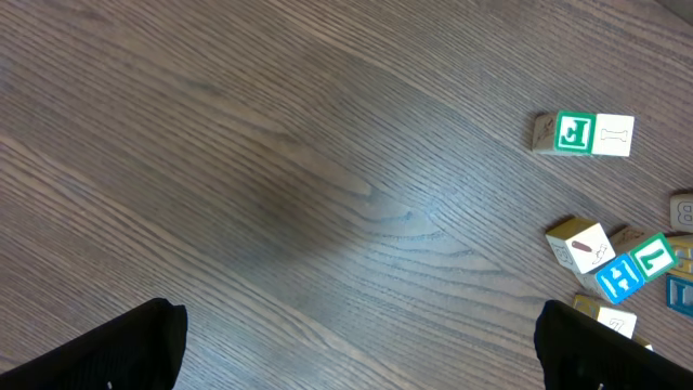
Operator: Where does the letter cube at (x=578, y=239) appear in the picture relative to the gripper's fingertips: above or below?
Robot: Above.
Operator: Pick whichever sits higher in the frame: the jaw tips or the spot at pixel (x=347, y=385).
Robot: The jaw tips.
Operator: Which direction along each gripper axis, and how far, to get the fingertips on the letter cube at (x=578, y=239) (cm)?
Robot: Right 18 centimetres / down 8 centimetres / forward 16 centimetres.
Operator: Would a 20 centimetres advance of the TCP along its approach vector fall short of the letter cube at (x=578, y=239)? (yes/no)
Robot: No.
